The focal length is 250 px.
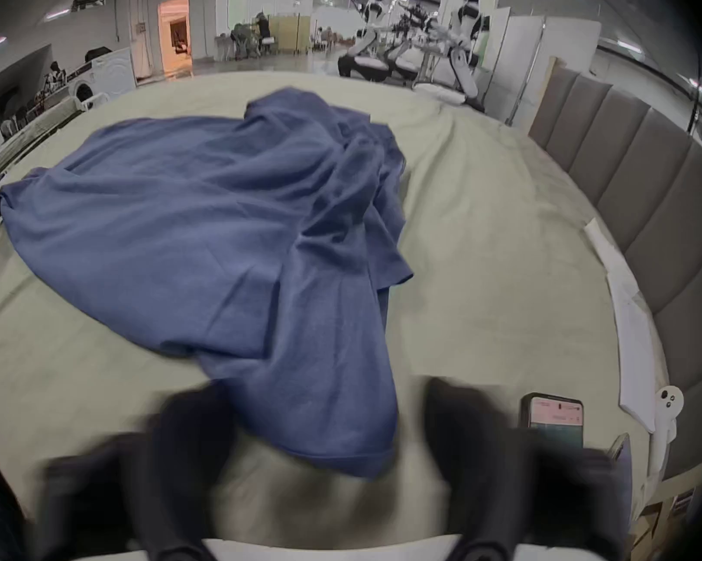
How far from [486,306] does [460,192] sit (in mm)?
153

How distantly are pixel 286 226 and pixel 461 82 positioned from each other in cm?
255.3

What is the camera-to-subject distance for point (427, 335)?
15.0cm

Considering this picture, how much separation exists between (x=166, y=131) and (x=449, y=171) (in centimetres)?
42.5

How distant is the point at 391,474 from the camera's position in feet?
0.33

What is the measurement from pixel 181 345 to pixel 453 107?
92.3cm

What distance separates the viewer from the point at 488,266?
7.73 inches

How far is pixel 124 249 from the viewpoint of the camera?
0.13 meters

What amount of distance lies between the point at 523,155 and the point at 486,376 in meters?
0.59

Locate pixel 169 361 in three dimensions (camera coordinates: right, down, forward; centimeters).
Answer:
(-10.3, 4.8, 11.1)

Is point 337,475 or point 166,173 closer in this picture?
point 337,475

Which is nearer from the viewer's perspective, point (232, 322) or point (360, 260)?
point (232, 322)

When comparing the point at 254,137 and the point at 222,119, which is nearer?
the point at 254,137

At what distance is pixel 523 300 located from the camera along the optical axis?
0.18m

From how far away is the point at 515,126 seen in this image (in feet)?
7.09

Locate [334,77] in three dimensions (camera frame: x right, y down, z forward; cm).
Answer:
(-3.6, -70.3, 66.1)

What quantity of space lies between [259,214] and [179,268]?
7.1 cm

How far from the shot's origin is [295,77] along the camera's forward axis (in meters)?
0.60

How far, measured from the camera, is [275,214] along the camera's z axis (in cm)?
17.4

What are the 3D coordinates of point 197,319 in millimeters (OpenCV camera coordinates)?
(-84, 22, 117)

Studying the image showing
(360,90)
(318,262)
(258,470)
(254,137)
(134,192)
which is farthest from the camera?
(360,90)

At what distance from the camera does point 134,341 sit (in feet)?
0.36

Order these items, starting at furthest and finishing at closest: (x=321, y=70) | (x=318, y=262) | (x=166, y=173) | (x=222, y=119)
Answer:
1. (x=321, y=70)
2. (x=222, y=119)
3. (x=166, y=173)
4. (x=318, y=262)
